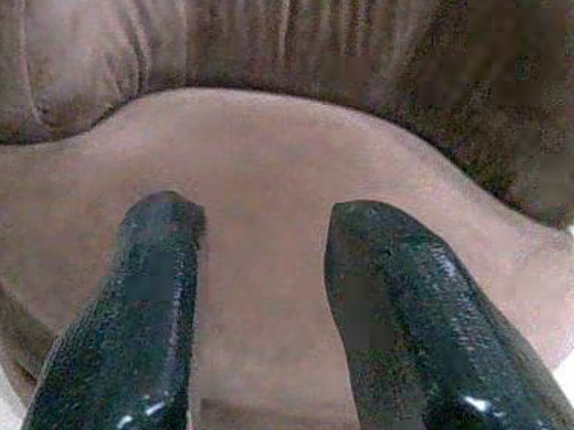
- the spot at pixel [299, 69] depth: 34.0 in
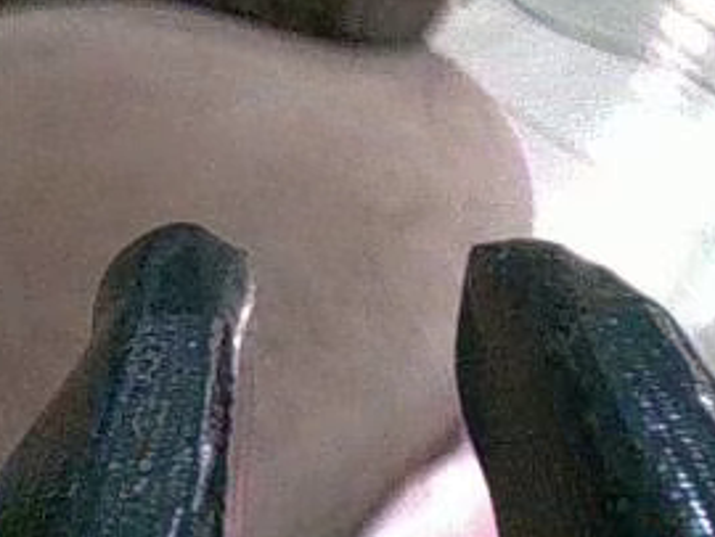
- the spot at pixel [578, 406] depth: 2.9 in
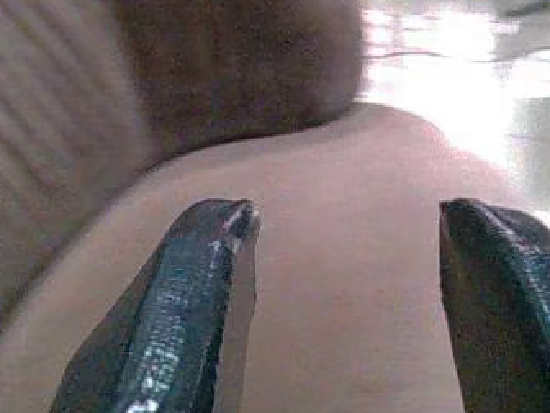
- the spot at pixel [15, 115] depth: 25.2 in
